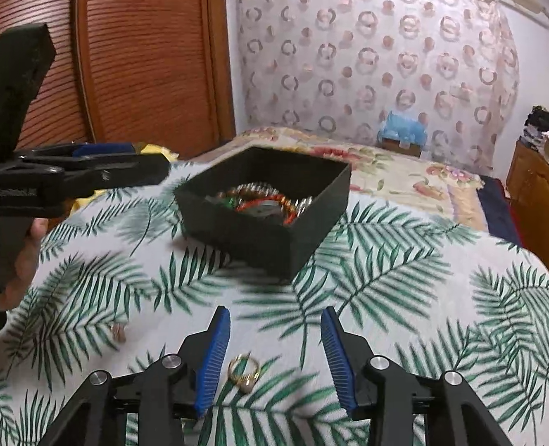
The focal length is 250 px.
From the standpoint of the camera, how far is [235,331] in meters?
0.165

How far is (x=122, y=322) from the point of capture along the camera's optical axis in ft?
0.561

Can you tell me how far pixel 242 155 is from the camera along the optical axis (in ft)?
0.962

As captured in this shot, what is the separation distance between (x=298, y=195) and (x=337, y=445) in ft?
0.839

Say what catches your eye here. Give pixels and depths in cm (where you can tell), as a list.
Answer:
- slatted wooden door [132,76]: 78.5 cm
- gold ring [244,372]
- black open box [244,241]: 20.3 cm

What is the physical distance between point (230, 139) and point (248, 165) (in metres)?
1.214

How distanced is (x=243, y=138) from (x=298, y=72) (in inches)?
40.17

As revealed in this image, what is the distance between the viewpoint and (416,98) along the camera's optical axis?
1.568m

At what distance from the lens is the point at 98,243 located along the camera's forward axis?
0.263 meters

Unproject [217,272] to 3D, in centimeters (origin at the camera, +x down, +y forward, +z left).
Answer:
(4.2, 21.3, 4.9)

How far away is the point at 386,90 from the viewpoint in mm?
1652

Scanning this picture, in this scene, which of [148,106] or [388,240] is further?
[148,106]

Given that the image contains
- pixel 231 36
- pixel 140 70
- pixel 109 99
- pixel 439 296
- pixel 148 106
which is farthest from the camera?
pixel 231 36

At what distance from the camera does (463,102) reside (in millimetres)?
1357

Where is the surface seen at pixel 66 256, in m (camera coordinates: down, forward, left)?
(0.034, 0.246, 0.270)

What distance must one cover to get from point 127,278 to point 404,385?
23.9 centimetres

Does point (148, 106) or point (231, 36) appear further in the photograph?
point (231, 36)

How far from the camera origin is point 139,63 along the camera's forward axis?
2.584 feet
